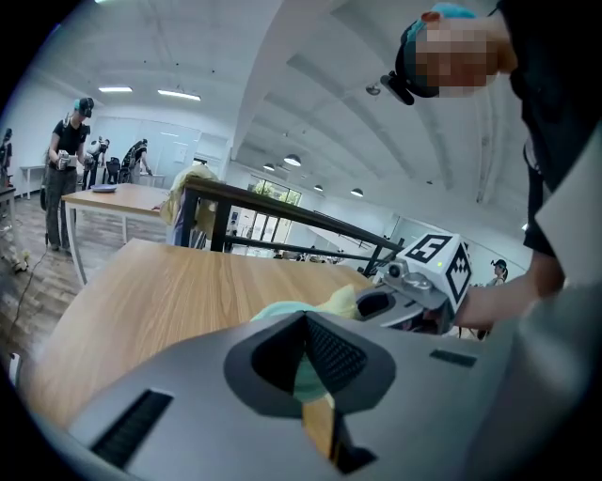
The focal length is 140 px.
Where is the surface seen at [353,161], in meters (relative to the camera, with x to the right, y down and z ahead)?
(1.968, -3.117, 4.746)

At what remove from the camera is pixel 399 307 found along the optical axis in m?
0.13

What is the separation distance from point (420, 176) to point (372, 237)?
5099 millimetres

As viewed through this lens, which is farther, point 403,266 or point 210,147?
point 210,147

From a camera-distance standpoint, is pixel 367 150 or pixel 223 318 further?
pixel 367 150

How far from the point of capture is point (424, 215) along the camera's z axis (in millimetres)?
4310

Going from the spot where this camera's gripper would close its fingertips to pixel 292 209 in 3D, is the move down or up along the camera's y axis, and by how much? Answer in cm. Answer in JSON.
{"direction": "up", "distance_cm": 22.1}

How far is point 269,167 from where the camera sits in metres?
5.73

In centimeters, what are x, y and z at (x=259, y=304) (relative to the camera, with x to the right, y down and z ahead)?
(-11.2, 16.5, 35.6)

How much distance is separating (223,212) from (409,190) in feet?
20.90

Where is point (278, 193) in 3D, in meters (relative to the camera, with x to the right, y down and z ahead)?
(-1.061, -2.384, 6.568)

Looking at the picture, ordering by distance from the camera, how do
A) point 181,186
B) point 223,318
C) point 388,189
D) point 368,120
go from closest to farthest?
point 223,318 → point 181,186 → point 368,120 → point 388,189

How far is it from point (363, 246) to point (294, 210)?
5.77 meters

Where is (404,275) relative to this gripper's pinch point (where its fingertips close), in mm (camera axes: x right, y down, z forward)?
(128, -11, 50)

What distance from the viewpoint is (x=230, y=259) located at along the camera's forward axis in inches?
20.24

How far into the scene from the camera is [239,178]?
559.8 centimetres

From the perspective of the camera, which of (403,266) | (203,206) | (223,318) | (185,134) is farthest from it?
(185,134)

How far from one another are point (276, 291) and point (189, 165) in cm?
506.1

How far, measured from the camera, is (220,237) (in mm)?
610

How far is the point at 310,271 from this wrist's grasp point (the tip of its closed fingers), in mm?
570

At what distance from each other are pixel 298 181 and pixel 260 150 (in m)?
2.30

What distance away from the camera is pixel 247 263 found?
536mm

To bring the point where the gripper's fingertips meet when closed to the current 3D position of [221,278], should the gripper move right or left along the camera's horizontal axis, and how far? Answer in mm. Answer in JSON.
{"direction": "left", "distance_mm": 250}

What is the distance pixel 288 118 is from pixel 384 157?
3230 millimetres

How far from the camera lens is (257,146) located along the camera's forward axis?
5.29 metres

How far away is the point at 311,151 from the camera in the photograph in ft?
16.40

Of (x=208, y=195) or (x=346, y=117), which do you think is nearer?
(x=208, y=195)
